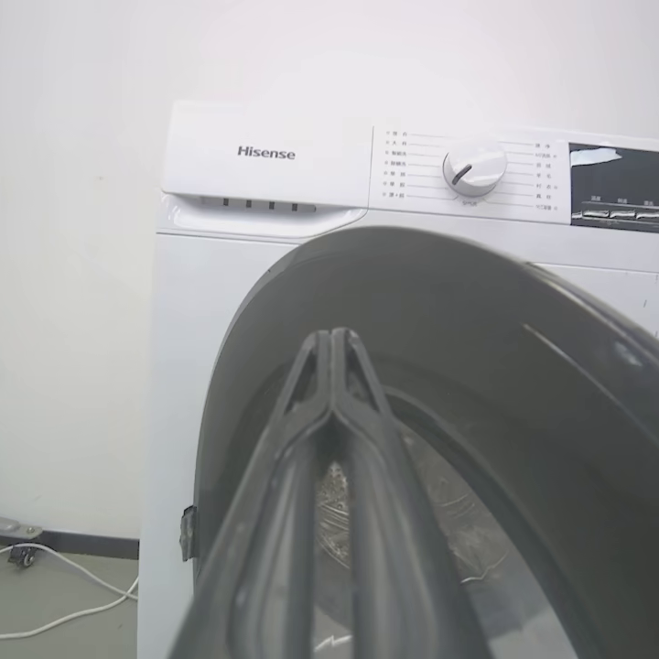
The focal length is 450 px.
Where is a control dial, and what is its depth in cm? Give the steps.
Pixel: (473, 167)
Opposite edges: (442, 168), (505, 168)
Size in the image = 505 - 442 = 63 px
True size: about 5.7 cm
Distance = focal length * true size / size in the image = 450 * 5.7 / 63 = 40.7 cm
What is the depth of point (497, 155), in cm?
41.1
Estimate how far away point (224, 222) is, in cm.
42.7
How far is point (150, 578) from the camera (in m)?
0.446
